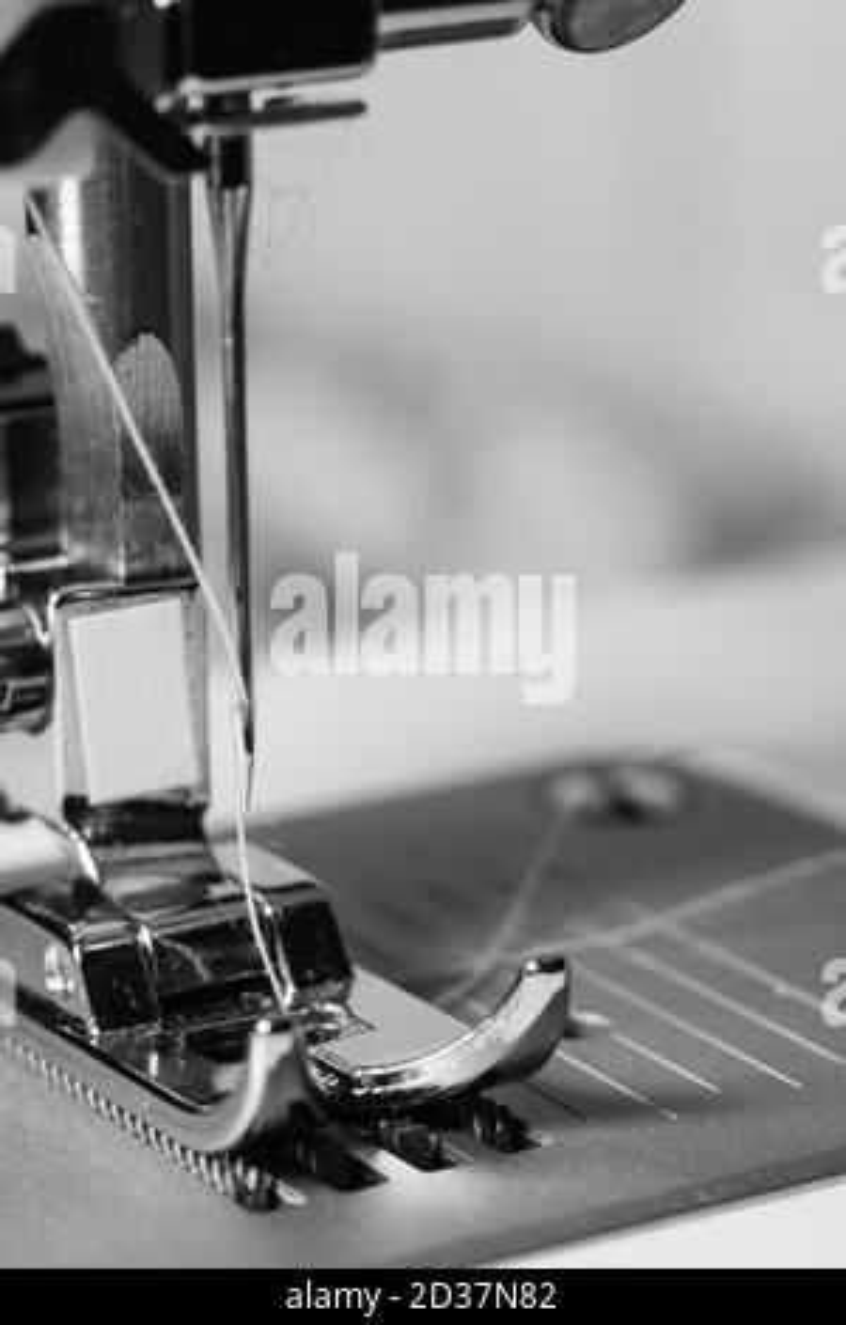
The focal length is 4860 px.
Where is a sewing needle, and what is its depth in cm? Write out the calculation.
Position in the image: (238, 396)
Edge pixels: (227, 136), (249, 802)
Apparent size = √((249 − 227)² + (802 − 136)²) = 666 px
Real size ≈ 3.2 cm
Depth = focal length × real size ÷ apparent size = 4860 × 3.2 ÷ 666 = 23.4 cm
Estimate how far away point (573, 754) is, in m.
0.308
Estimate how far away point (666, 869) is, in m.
0.284
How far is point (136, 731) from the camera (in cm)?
25.1
